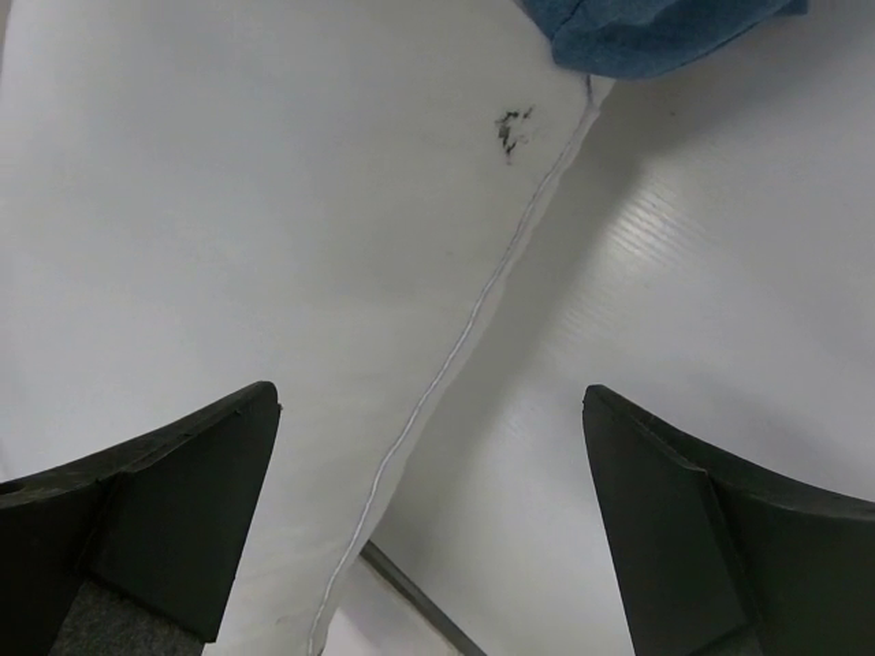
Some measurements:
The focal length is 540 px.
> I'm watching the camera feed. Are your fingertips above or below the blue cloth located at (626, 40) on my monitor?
below
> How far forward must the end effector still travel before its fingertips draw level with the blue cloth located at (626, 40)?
4.8 inches
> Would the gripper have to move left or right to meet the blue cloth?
right
